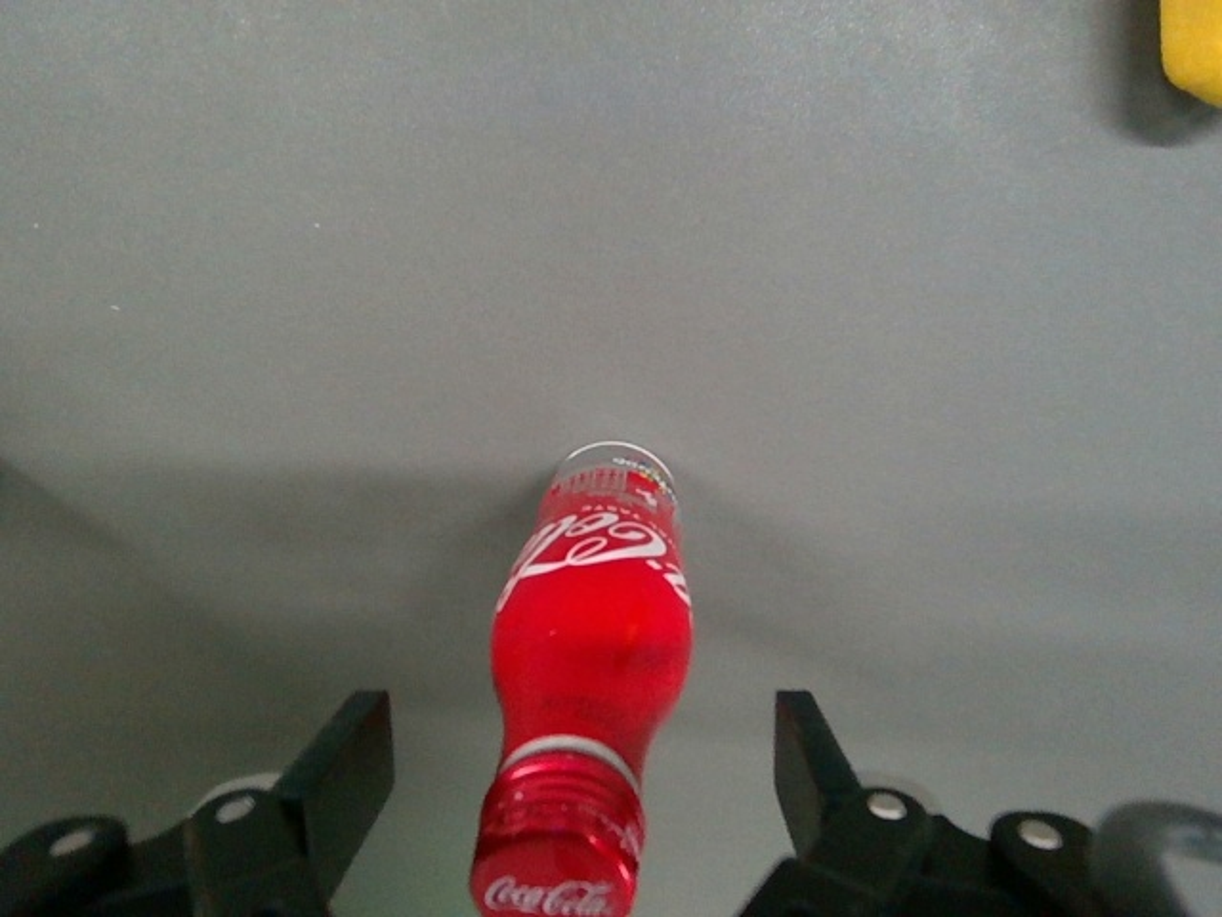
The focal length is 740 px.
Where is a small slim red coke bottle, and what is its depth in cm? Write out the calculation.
Pixel: (592, 629)
Endpoints: (494, 674), (680, 691)
Span in pixels = √((680 − 494)² + (691 − 674)²) = 187 px
Physical span ≈ 4.2 cm
Distance = focal length × physical span / span in pixels = 740 × 4.2 / 187 = 16.6 cm
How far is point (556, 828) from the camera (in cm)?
11.8
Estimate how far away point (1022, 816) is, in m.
0.095
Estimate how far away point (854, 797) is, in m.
0.100
